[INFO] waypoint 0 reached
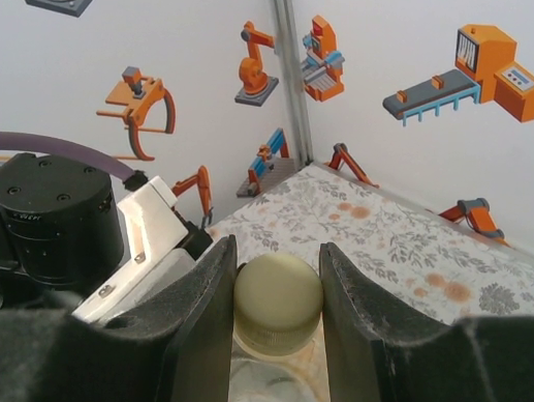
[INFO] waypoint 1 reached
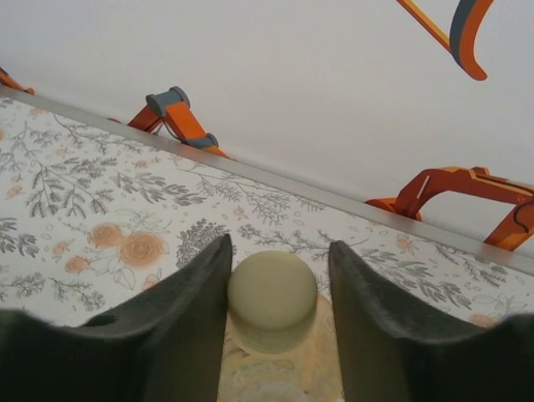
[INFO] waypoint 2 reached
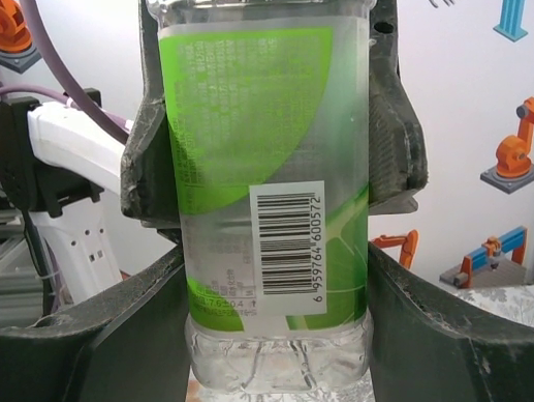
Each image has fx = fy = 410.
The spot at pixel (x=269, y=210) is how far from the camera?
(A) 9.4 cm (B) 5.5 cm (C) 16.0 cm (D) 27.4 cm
(A) 9.4 cm
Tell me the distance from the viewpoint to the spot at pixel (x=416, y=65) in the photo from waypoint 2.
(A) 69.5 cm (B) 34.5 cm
(A) 69.5 cm
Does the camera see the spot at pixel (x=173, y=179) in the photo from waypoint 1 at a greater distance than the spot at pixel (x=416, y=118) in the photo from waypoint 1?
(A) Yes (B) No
(A) Yes
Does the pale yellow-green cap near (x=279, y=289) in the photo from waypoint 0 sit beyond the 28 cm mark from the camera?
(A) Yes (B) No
(B) No
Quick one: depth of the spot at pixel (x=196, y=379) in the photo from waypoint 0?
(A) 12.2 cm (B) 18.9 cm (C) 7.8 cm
(C) 7.8 cm
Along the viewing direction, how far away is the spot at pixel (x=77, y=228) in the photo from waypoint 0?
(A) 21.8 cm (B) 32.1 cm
(A) 21.8 cm
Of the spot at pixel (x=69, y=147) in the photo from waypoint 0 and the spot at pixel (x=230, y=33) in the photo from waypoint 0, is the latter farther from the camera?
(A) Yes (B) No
(A) Yes
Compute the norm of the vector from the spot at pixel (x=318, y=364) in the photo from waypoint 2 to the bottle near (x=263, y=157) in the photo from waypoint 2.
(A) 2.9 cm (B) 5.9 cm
(B) 5.9 cm
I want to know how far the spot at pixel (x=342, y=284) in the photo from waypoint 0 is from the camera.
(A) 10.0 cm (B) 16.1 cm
(A) 10.0 cm
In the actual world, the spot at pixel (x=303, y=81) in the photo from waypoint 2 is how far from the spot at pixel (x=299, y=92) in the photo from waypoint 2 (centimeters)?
0.2 cm
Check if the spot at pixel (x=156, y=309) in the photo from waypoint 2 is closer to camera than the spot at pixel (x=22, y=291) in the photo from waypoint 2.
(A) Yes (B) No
(A) Yes
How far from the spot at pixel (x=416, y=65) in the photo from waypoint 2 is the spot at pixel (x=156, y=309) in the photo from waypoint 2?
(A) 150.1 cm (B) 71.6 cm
(B) 71.6 cm
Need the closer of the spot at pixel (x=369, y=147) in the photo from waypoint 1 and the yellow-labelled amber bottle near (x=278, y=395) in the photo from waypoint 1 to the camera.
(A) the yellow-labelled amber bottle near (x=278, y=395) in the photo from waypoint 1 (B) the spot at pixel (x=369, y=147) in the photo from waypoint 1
(A) the yellow-labelled amber bottle near (x=278, y=395) in the photo from waypoint 1
